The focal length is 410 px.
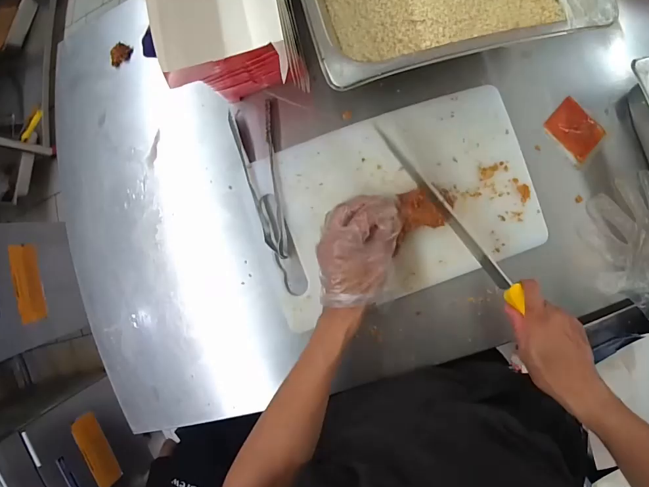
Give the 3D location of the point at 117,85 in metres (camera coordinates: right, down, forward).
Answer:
(-0.340, -0.242, 0.542)

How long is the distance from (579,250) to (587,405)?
0.255m

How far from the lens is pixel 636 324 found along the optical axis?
451mm

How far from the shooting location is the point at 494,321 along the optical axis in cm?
50.5

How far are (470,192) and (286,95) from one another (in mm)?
275

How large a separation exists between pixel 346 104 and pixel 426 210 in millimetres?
182

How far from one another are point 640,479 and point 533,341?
0.629 feet

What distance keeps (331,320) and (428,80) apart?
0.336 metres

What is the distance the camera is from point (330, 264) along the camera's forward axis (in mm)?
447

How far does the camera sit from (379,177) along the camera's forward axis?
508 millimetres

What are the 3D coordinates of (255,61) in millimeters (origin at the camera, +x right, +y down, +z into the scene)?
(-90, -207, 432)

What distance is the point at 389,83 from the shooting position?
510mm

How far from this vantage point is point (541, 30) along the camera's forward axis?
1.065 feet

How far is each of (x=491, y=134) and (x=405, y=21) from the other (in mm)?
187

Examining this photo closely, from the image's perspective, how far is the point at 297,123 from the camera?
1.738 feet

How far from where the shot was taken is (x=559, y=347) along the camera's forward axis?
33.6 cm

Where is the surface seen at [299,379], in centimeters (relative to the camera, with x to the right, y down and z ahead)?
(-3.2, 14.5, 42.3)

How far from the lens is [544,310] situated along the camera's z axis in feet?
1.194
